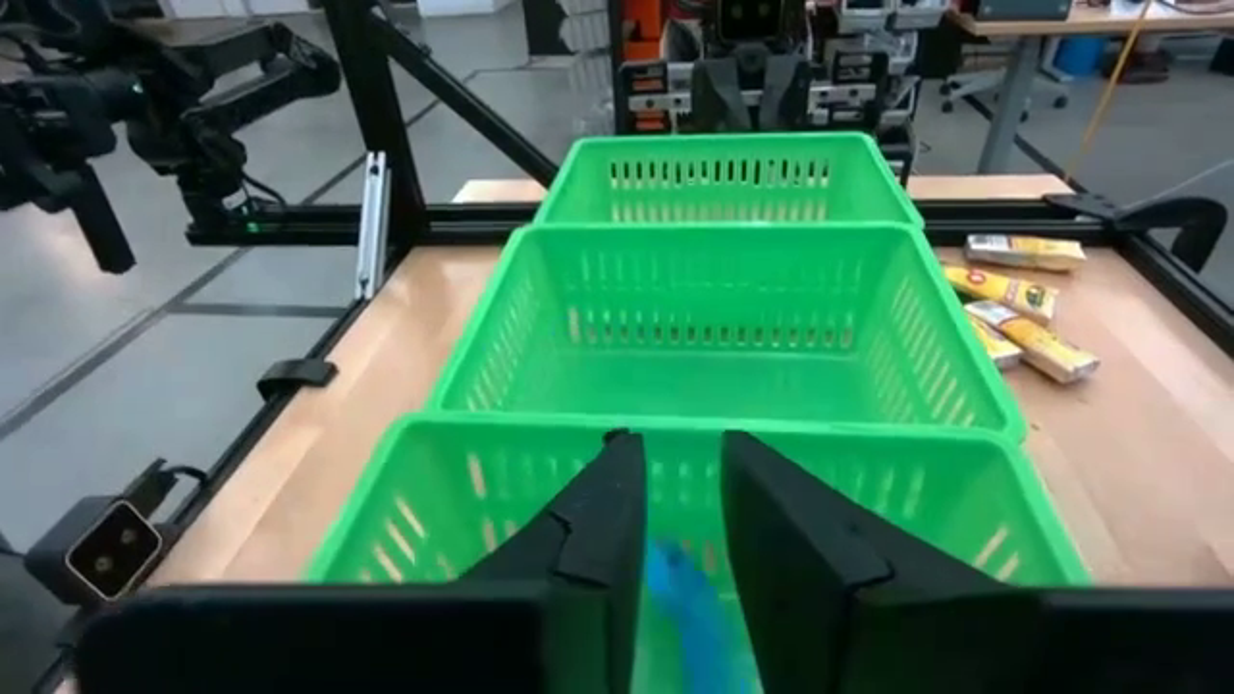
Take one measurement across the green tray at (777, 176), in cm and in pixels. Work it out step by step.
True size ≈ 15.6 cm
Edge pixels: (558, 176), (898, 181)
Size in pixels = √((898 - 558)² + (181 - 176)²) = 340 px
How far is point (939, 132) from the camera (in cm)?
292.7
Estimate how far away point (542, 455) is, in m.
0.165
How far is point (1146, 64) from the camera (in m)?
3.380
